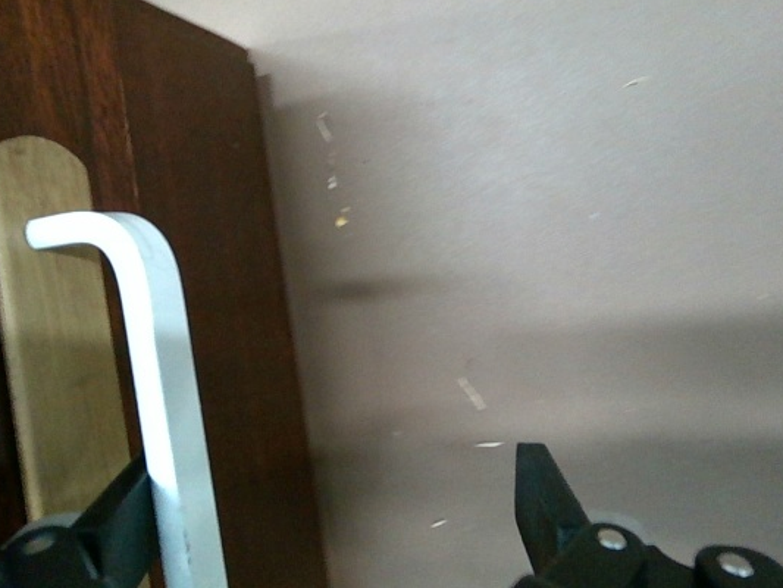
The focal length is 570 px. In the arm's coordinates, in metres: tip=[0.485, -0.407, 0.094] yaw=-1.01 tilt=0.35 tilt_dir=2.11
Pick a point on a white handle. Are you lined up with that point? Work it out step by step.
White handle: at (140, 256)
Spot straight below the gripper: (440, 359)
Gap right in the picture: about -0.029 m
Gap up in the picture: about 0.063 m
Picture right, in the arm's axes = (cos(yaw), sin(yaw)) = (cos(-1.01), sin(-1.01)) = (0.532, -0.847)
Picture up, in the arm's axes = (-sin(yaw), cos(yaw)) = (0.847, 0.532)
Move = gap right * picture right + gap up * picture up = -0.029 * (0.532, -0.847) + 0.063 * (0.847, 0.532) = (0.038, 0.058) m
Target = tip + move = (0.485, -0.407) + (0.038, 0.058) = (0.523, -0.349) m
Length of the move = sqrt(0.038^2 + 0.058^2) = 0.069 m
Lined up (within 0.02 m)? 0.069 >= 0.02, so no
